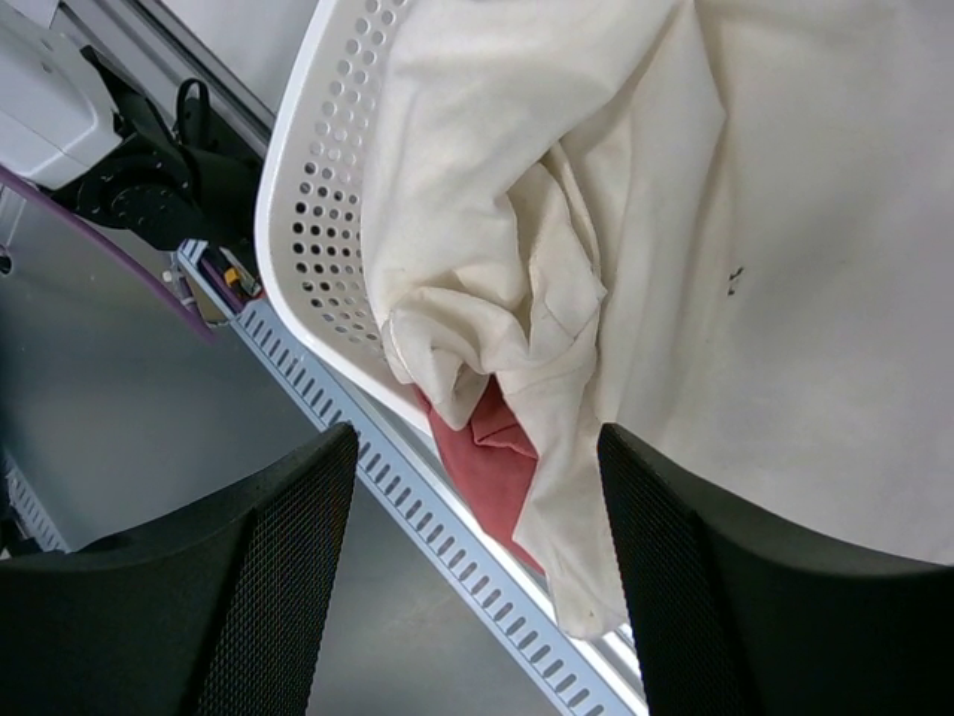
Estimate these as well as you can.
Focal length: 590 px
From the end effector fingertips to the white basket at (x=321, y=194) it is 25 cm.
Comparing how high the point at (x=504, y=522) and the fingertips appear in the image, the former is lower.
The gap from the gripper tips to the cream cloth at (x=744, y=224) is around 10 cm.
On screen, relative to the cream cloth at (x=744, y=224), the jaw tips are lower.
